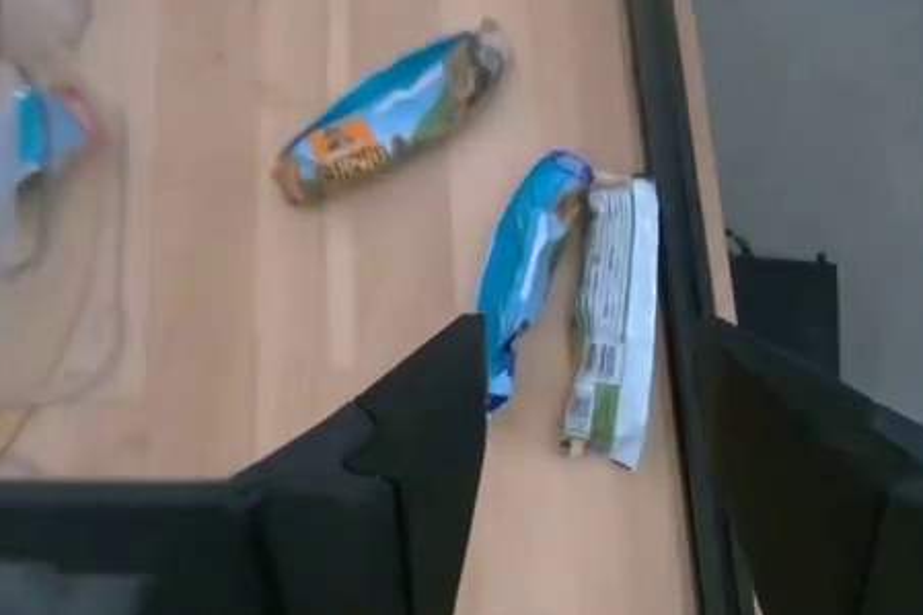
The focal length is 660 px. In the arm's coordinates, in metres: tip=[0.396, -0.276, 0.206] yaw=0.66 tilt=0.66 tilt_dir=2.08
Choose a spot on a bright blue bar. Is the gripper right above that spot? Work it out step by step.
Bright blue bar: pixel (529, 274)
Going straight down, the gripper lands at: (497, 420)
Offset right in the image: about 0.011 m
Offset up in the image: about 0.063 m
Image right, in the arm's axes = (cos(yaw), sin(yaw)) = (cos(0.66), sin(0.66)) = (0.790, 0.613)
Image up, in the arm's axes = (-sin(yaw), cos(yaw)) = (-0.613, 0.790)
Move = offset right * image right + offset up * image up = 0.011 * (0.790, 0.613) + 0.063 * (-0.613, 0.790) = (-0.030, 0.057) m
Target = tip + move = (0.396, -0.276) + (-0.030, 0.057) = (0.366, -0.219) m
Distance to move = sqrt((-0.030)^2 + 0.057^2) = 0.064 m
Lined up (within 0.02 m)? 0.064 >= 0.02, so no
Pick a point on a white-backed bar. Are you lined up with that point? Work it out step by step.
White-backed bar: pixel (611, 313)
Going straight down, the gripper lands at: (497, 420)
Offset right in the image: about 0.048 m
Offset up in the image: about 0.046 m
Image right, in the arm's axes = (cos(yaw), sin(yaw)) = (cos(0.66), sin(0.66)) = (0.790, 0.613)
Image up, in the arm's axes = (-sin(yaw), cos(yaw)) = (-0.613, 0.790)
Move = offset right * image right + offset up * image up = 0.048 * (0.790, 0.613) + 0.046 * (-0.613, 0.790) = (0.010, 0.066) m
Target = tip + move = (0.396, -0.276) + (0.010, 0.066) = (0.406, -0.210) m
Distance to move = sqrt(0.010^2 + 0.066^2) = 0.067 m
Lined up (within 0.02 m)? 0.067 >= 0.02, so no
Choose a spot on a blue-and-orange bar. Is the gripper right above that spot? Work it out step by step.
Blue-and-orange bar: pixel (389, 110)
Going straight down, the gripper lands at: (497, 420)
Offset right in the image: about -0.057 m
Offset up in the image: about 0.143 m
Image right, in the arm's axes = (cos(yaw), sin(yaw)) = (cos(0.66), sin(0.66)) = (0.790, 0.613)
Image up, in the arm's axes = (-sin(yaw), cos(yaw)) = (-0.613, 0.790)
Move = offset right * image right + offset up * image up = -0.057 * (0.790, 0.613) + 0.143 * (-0.613, 0.790) = (-0.133, 0.078) m
Target = tip + move = (0.396, -0.276) + (-0.133, 0.078) = (0.263, -0.198) m
Distance to move = sqrt((-0.133)^2 + 0.078^2) = 0.154 m
Lined up (within 0.02 m)? 0.154 >= 0.02, so no
